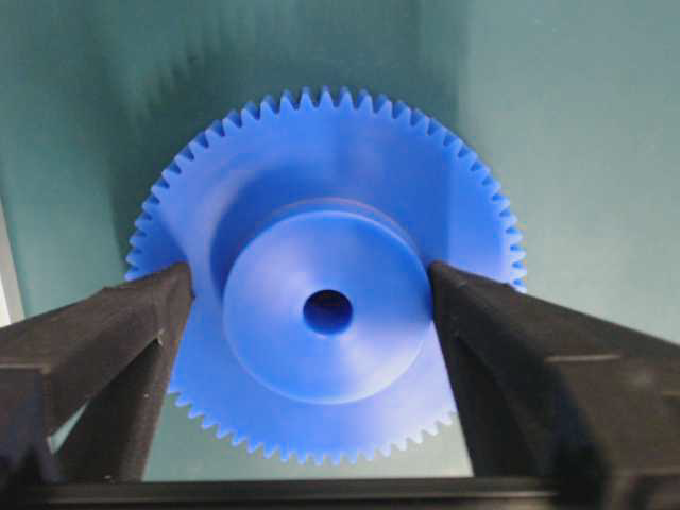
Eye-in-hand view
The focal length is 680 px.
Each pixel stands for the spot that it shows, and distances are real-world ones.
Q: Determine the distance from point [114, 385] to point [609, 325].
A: about 9.6 centimeters
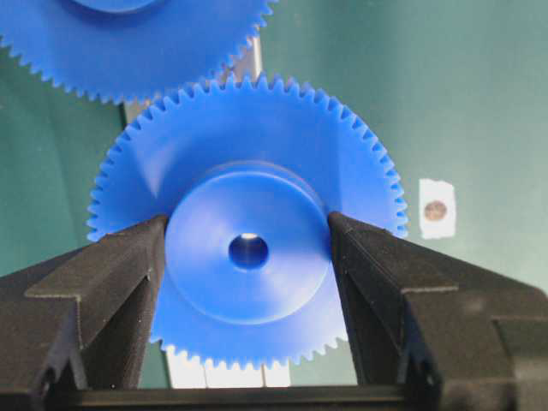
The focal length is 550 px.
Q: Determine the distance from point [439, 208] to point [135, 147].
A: about 17.5 centimeters
